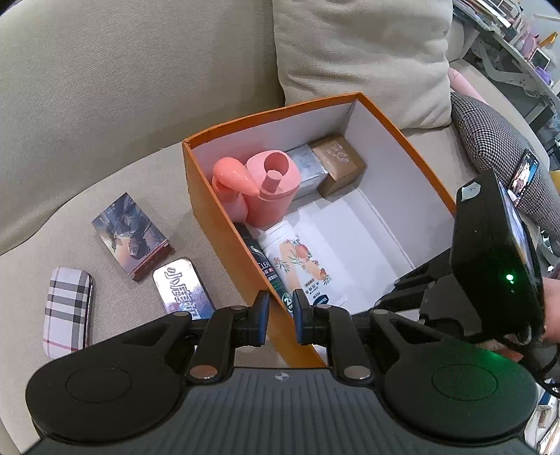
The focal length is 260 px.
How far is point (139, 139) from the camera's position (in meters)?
0.29

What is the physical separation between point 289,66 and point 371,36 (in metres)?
0.13

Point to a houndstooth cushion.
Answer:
[497,147]

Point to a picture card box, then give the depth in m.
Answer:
[132,234], 0.229 m

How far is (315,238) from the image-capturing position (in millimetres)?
302

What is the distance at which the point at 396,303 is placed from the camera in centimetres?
22.7

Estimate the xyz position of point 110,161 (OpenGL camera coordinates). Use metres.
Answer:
(-0.228, 0.097, -0.284)

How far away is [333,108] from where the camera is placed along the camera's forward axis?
0.27 meters

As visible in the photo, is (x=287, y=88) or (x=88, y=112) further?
(x=287, y=88)

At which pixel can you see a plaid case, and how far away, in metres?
(68, 312), 0.187 metres

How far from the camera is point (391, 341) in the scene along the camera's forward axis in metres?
0.07

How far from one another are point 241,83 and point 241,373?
37.9 cm

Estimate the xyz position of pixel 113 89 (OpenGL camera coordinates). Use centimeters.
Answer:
(-19.9, 17.1, -22.6)

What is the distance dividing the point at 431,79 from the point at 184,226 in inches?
19.57

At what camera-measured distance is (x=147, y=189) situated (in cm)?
28.8

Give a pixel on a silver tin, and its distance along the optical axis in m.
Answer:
(181, 291), 0.229 m

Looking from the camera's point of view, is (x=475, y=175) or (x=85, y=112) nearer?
(x=85, y=112)

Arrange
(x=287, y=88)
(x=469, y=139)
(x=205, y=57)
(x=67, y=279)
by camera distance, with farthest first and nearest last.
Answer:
(x=469, y=139)
(x=287, y=88)
(x=205, y=57)
(x=67, y=279)

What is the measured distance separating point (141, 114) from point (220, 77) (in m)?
0.12

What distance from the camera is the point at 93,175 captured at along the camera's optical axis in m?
0.28

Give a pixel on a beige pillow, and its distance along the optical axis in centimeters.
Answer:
(364, 55), 29.6 centimeters

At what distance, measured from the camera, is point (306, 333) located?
0.10 metres

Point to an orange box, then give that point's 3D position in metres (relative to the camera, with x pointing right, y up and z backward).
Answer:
[224,223], at (-0.041, 0.007, -0.184)
